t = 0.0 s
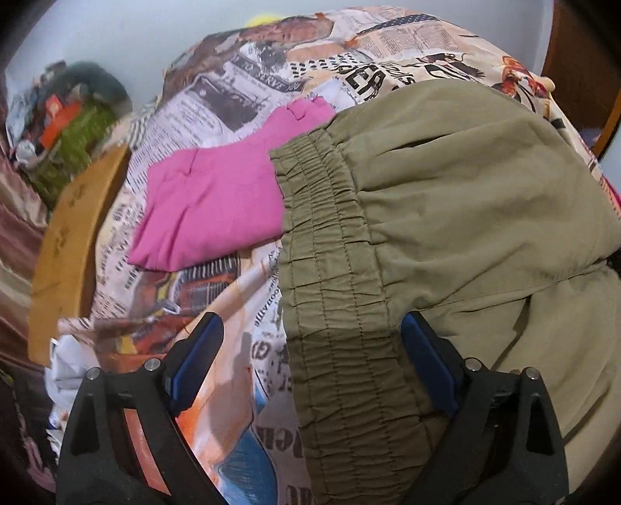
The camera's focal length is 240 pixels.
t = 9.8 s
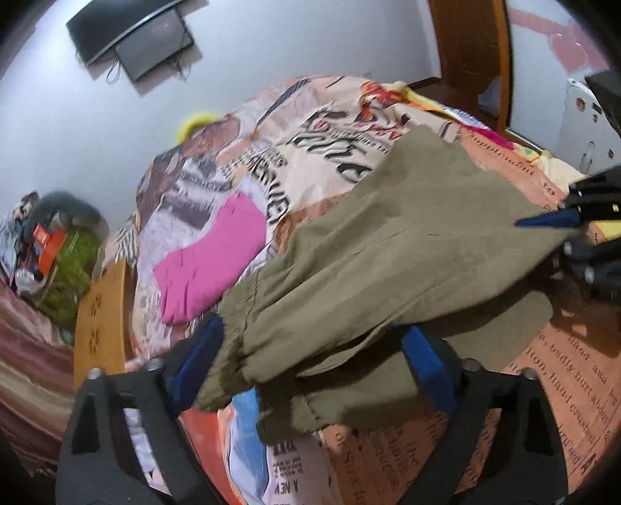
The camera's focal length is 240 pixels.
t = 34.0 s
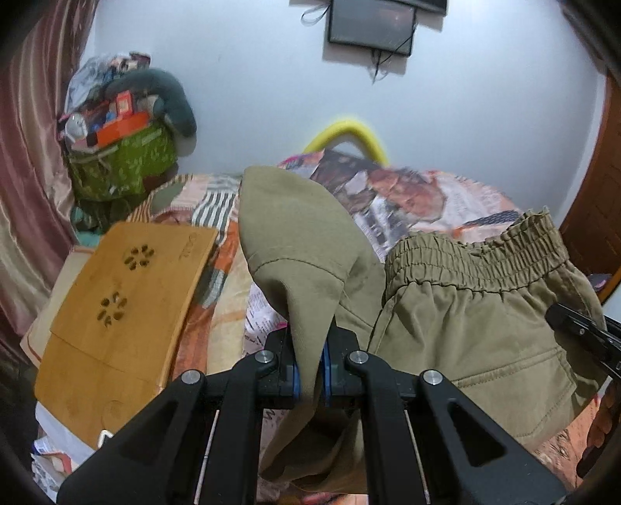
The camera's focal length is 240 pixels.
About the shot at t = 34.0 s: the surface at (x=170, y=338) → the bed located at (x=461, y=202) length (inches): 26.4
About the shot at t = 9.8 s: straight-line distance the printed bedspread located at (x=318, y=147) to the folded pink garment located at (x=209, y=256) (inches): 10.4
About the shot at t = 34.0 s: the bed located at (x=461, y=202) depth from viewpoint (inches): 19.5
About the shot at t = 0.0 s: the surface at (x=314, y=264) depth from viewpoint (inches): 4.9
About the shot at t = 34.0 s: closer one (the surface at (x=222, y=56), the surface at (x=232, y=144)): surface at (x=222, y=56)
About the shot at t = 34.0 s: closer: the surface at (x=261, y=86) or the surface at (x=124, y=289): surface at (x=124, y=289)
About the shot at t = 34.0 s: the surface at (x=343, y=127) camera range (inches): 43.6
